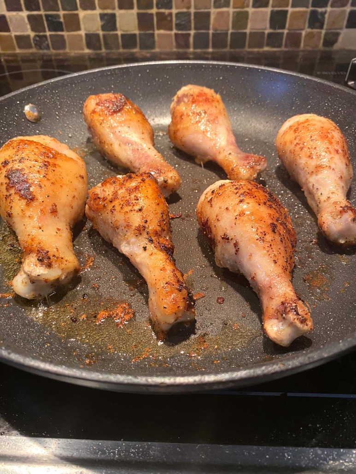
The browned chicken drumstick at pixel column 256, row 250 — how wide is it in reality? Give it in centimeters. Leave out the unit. 5.1
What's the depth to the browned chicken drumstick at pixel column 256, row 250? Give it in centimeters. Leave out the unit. 32.5
